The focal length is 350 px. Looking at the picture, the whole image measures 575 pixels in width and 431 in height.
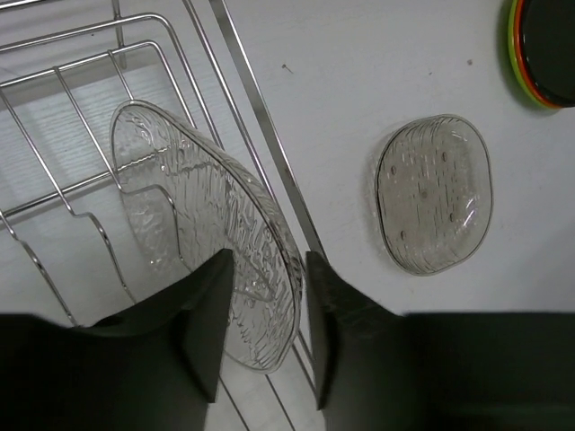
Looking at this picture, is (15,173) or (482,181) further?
(482,181)

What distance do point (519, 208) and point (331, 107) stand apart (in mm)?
271

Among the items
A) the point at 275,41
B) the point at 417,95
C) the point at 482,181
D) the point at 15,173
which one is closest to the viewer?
the point at 15,173

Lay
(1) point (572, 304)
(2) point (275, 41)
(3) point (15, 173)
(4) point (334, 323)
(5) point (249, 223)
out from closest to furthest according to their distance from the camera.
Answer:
1. (4) point (334, 323)
2. (5) point (249, 223)
3. (3) point (15, 173)
4. (2) point (275, 41)
5. (1) point (572, 304)

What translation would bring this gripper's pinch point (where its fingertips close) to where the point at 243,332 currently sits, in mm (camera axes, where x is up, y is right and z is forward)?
(-39, -13, 24)

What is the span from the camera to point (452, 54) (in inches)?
13.47

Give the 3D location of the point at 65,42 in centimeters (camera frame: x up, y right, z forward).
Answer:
(10.8, -13.2, 21.3)

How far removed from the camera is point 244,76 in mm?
263

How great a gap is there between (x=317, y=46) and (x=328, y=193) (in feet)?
0.393

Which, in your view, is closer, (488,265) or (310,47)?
(310,47)

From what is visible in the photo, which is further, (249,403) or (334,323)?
(249,403)

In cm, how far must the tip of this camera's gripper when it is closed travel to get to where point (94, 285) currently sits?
14.7

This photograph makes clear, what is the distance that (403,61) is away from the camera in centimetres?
31.9

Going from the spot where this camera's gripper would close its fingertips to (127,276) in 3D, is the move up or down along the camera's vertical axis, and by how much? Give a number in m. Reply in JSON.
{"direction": "down", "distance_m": 0.022}

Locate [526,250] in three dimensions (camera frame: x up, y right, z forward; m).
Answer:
(-0.037, 0.291, 0.415)

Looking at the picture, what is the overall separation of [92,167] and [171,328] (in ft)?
0.624

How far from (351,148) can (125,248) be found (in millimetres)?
197

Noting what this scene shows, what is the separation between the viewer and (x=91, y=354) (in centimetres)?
4.6

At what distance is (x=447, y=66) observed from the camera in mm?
341

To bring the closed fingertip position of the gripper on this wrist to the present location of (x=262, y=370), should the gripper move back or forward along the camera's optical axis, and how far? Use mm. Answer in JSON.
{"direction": "forward", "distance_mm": 26}

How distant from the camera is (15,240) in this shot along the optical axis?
0.696 ft

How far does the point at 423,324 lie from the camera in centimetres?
3.3

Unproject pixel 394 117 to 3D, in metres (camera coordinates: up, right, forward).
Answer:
(0.093, 0.104, 0.321)

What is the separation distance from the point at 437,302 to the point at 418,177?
0.133 meters

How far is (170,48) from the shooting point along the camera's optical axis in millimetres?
240

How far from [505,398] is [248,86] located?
26.5 centimetres

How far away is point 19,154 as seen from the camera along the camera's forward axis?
209 mm
